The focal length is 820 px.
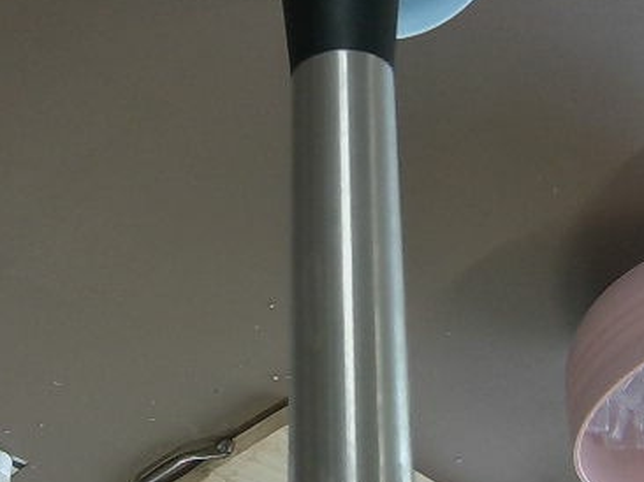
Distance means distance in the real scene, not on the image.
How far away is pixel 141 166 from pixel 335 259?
293mm

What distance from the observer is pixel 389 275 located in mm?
147

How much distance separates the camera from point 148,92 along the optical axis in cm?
39.0

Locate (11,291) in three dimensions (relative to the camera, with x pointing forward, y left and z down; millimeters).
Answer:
(467, 179, 29)

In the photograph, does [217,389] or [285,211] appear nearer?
[285,211]

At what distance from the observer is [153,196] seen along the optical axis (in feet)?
1.420

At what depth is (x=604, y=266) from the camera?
1.692 ft

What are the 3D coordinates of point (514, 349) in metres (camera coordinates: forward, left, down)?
(0.561, -0.131, 0.074)

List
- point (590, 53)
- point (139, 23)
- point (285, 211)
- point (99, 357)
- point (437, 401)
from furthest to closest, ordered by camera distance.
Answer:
point (437, 401), point (99, 357), point (285, 211), point (590, 53), point (139, 23)

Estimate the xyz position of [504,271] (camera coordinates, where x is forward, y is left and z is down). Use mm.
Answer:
(507, -112, 19)

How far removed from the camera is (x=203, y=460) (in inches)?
23.51

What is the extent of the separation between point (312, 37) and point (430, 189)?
0.299 m

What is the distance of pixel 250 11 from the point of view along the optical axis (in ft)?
1.209

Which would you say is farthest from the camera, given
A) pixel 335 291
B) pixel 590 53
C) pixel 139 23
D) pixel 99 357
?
pixel 99 357

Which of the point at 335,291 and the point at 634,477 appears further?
the point at 634,477

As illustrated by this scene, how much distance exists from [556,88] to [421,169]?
8.0 centimetres

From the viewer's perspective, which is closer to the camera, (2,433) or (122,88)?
(122,88)

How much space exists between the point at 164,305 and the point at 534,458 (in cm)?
34.2

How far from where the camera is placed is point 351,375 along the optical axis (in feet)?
0.454

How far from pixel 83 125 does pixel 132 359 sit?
0.592ft

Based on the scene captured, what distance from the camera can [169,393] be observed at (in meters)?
0.549

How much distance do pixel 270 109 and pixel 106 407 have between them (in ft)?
0.850

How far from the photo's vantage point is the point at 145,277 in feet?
1.548
